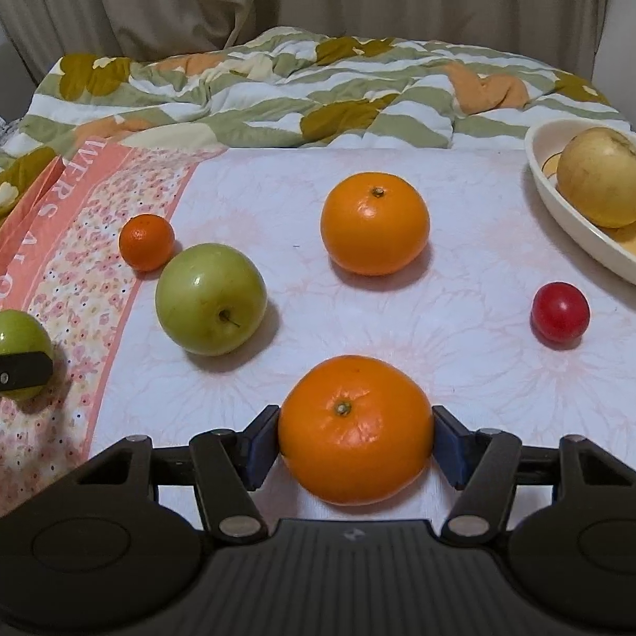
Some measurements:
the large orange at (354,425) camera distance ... 4.4 in
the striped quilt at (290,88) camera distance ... 29.8 in
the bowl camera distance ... 10.3 in
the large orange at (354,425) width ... 1.9 in
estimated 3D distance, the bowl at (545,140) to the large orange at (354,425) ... 10.9 in
